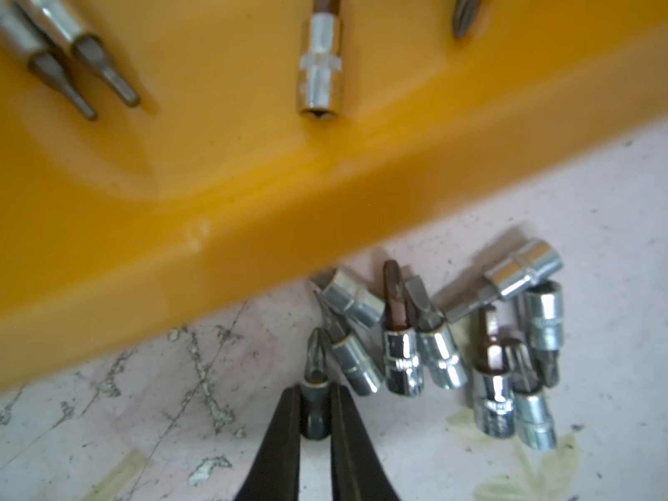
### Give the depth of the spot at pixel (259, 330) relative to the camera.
Depth: 9.2cm.

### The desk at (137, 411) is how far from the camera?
The depth is 9.5cm.

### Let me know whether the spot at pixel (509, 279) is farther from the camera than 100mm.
No.

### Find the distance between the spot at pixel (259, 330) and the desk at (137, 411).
Around 5.3cm, point to point.

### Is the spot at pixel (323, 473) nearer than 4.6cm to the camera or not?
No.

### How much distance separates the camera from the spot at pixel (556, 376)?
Estimated at 9.5cm.

